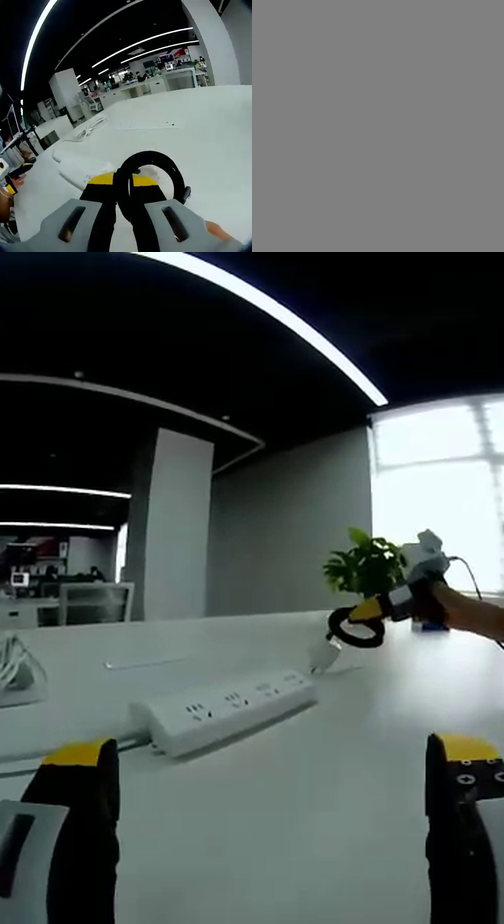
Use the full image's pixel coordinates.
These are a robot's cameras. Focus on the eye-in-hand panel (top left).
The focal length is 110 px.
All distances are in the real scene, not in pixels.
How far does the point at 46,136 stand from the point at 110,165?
7.007 feet

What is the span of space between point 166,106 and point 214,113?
26.9 cm

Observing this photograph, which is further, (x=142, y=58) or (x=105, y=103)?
(x=142, y=58)

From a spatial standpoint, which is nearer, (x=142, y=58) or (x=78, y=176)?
(x=78, y=176)

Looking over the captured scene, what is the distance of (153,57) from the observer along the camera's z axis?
455.7 centimetres

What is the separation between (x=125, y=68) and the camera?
509.0 centimetres

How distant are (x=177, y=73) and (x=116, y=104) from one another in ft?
2.947

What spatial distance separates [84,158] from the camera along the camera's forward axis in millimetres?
315

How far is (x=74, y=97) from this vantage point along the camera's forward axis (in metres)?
4.238

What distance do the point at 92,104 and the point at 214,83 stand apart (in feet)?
11.502

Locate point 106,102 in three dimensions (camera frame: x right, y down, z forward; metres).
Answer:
(-0.547, -0.670, 3.102)

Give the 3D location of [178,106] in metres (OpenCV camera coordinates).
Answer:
(0.265, -0.096, 0.508)

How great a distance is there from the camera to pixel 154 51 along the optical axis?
14.546ft

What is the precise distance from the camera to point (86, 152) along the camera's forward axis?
418 mm

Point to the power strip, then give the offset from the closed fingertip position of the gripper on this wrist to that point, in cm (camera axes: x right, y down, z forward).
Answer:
[72,171], offset (-16.4, 7.9, 15.2)

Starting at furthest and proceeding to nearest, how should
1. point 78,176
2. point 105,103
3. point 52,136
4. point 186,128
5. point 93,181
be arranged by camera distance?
point 105,103, point 52,136, point 186,128, point 78,176, point 93,181

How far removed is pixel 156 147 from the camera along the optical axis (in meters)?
0.306

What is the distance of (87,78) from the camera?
4982 mm
